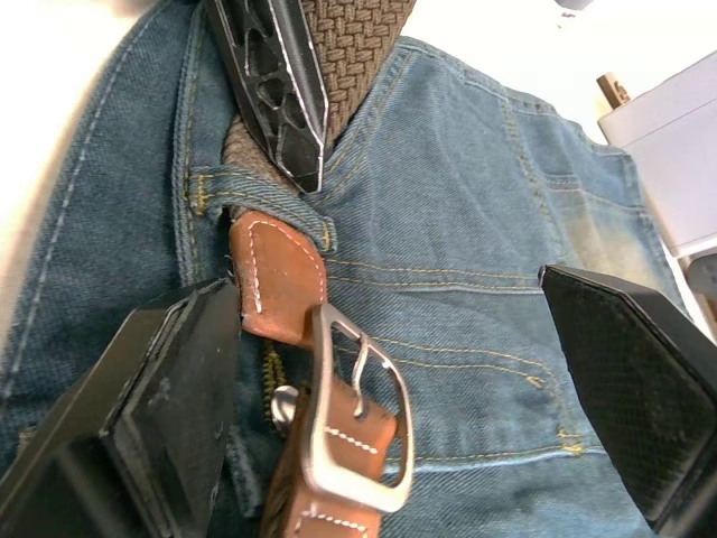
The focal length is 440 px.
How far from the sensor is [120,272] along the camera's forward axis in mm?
103

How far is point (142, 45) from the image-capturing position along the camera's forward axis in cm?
12.9

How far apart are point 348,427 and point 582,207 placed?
0.304 m

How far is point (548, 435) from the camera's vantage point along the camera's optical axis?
182 millimetres

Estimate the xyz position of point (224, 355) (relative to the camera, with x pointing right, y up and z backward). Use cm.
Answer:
(-2.6, -1.8, -8.5)

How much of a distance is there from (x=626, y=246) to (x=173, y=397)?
417 millimetres

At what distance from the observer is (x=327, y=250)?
0.148 metres

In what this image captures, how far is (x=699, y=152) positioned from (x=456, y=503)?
48.7 centimetres

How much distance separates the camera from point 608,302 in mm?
75

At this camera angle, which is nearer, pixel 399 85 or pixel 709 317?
pixel 399 85

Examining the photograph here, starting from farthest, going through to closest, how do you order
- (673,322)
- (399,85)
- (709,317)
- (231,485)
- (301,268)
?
(709,317)
(399,85)
(301,268)
(231,485)
(673,322)

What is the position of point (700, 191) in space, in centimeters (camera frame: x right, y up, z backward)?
(36.1, 7.7, -45.3)

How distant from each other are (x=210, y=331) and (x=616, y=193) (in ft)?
1.477

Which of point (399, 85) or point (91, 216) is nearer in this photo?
point (91, 216)

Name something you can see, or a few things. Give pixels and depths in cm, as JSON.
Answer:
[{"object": "buckle", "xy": [356, 420], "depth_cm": 10.3}]

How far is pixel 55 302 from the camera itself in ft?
0.299

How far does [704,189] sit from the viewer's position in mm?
451

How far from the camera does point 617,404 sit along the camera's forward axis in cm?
7.3
